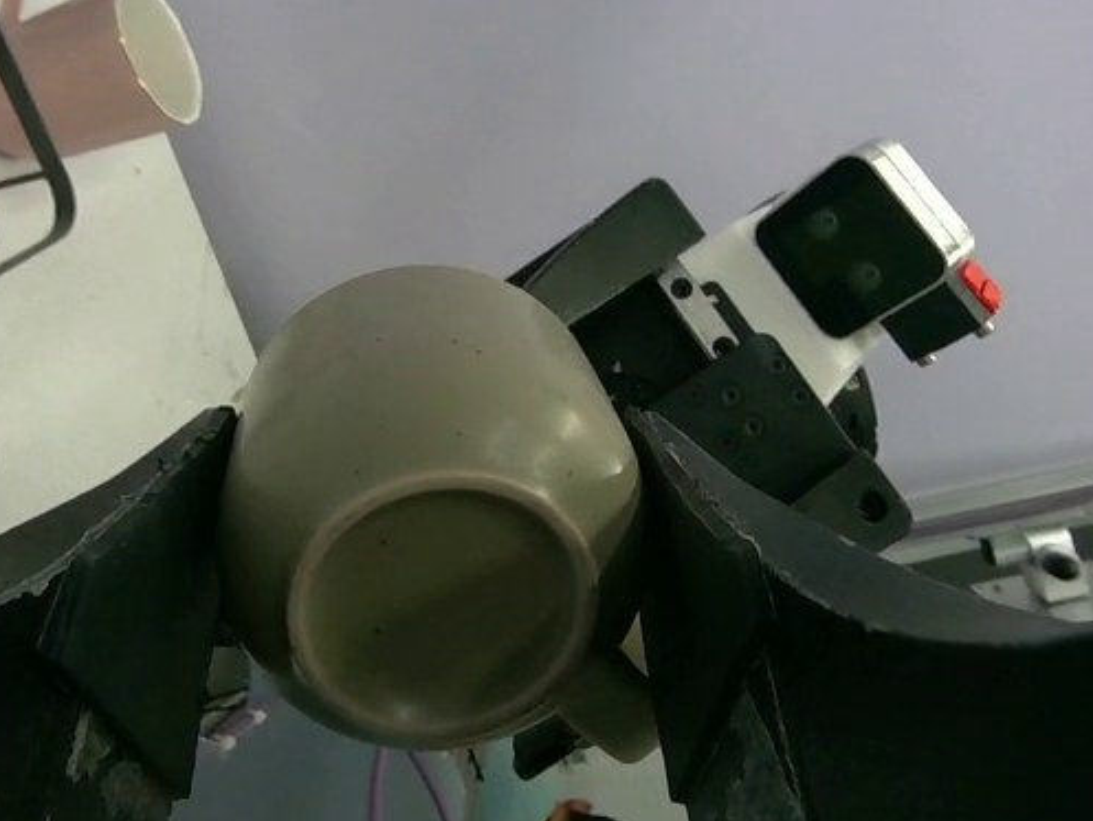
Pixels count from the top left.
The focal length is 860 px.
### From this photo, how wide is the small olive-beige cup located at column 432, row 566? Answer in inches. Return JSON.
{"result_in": 2.3}

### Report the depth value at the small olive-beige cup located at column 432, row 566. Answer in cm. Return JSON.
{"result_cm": 11.5}

